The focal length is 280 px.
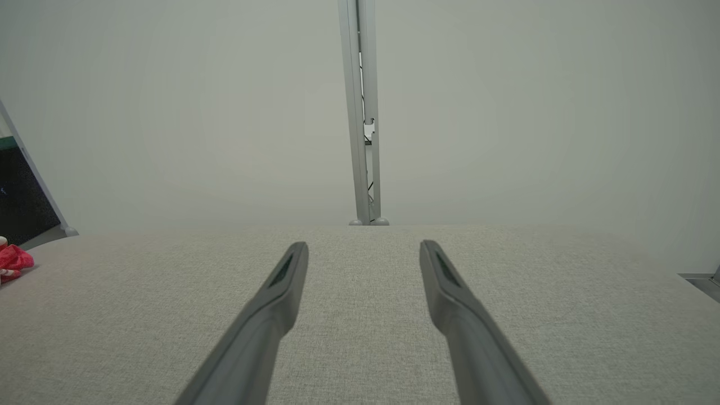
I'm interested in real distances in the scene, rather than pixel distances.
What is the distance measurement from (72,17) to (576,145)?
47.45 inches

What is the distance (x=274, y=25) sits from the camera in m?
0.586

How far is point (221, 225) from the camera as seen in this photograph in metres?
0.814

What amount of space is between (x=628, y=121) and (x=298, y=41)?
29.31 inches

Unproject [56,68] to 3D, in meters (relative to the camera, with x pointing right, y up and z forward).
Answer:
(-0.766, 0.392, 0.652)

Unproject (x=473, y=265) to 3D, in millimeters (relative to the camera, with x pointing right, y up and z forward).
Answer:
(138, -51, 336)

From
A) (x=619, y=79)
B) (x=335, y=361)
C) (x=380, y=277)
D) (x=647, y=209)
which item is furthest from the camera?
(x=647, y=209)

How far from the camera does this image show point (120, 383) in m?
0.215

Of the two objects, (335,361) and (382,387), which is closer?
(382,387)

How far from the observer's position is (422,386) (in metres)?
0.203

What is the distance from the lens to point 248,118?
2.217ft

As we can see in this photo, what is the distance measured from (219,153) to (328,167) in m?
0.289

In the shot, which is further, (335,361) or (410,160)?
(410,160)

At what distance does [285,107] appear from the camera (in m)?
0.658

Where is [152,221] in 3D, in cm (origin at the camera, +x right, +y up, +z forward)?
(-63.2, 0.7, 83.0)

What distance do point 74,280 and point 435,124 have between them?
27.53 inches

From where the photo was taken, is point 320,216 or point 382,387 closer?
point 382,387

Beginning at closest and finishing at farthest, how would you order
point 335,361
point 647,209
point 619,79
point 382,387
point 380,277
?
1. point 382,387
2. point 335,361
3. point 380,277
4. point 619,79
5. point 647,209

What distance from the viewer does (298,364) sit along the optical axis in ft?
0.731

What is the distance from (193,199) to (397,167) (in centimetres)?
58.1

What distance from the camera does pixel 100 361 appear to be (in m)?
0.234

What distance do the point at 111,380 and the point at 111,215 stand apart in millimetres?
850

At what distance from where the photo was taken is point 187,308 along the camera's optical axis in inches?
11.31
